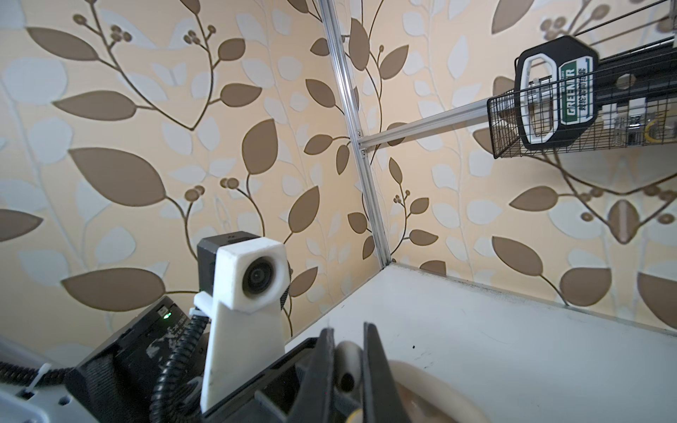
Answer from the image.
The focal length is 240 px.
pixel [267, 97] range from camera: 25.6 inches.
pixel [408, 184] minus pixel [459, 210] depth: 4.0 inches.
pixel [437, 238] camera range: 28.3 inches.
